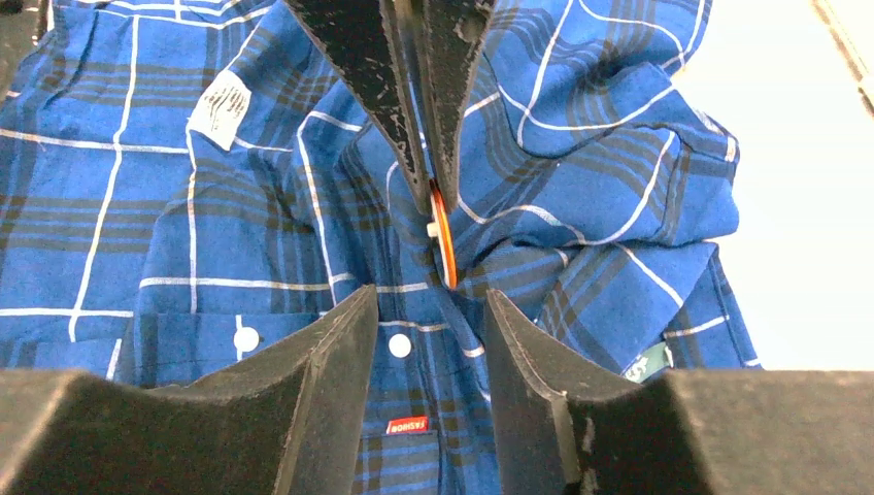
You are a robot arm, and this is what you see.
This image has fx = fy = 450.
After mirroring the image horizontally, which of the two has the smaller x coordinate, the size label at (x=405, y=425) or the white label at (x=223, y=103)? Answer: the size label
Would pulling the white label at (x=223, y=103) toward the size label at (x=405, y=425) mean dragging it to the left in the image? Answer: no
Rejecting the object shown higher in the frame, which of the white label at (x=223, y=103) or the size label at (x=405, y=425) would be chosen? Answer: the size label
Viewed upside down, would the white label at (x=223, y=103) look higher in the photo than the size label at (x=405, y=425)? Answer: no
